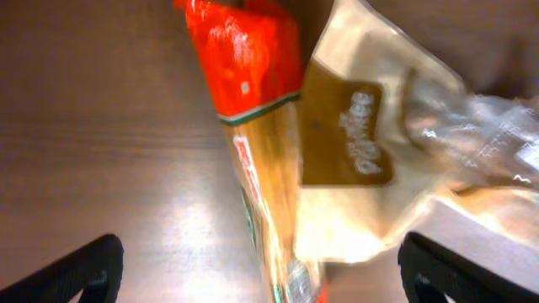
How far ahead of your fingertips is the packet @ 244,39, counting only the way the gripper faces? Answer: 81 mm ahead.
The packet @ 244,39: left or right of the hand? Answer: Left, judging by the image.
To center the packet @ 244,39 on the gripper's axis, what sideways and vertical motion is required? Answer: It's 12 mm left and 62 mm up in the gripper's frame.
